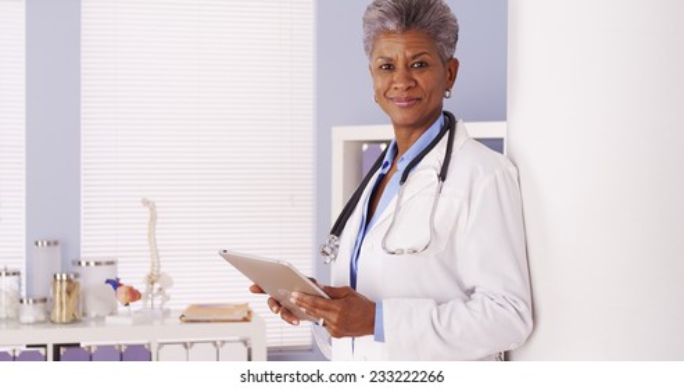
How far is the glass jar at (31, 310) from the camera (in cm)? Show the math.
Edge pixels: (18, 310), (47, 310)
True span ≈ 12.0 cm
Apparent span = 47 - 18 = 29 px
Focal length ≈ 860 px
Depth = focal length × true span / apparent span = 860 × 12.0 / 29 = 355.9 cm
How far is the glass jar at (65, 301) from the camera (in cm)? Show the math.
Edge pixels: (65, 272), (64, 323)
True span ≈ 21.4 cm
Apparent span = √((65 - 64)² + (323 - 272)²) = 51 px
Depth = focal length × true span / apparent span = 860 × 21.4 / 51 = 360.9 cm
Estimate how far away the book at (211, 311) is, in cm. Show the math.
Edge pixels: (181, 314), (251, 313)
True span ≈ 30.3 cm
Apparent span = √((251 - 181)² + (314 - 313)²) = 70 px
Depth = focal length × true span / apparent span = 860 × 30.3 / 70 = 372.3 cm
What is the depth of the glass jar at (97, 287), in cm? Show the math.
Edge pixels: (95, 258), (95, 317)
True span ≈ 26.1 cm
Apparent span = 317 - 258 = 59 px
Depth = focal length × true span / apparent span = 860 × 26.1 / 59 = 380.4 cm
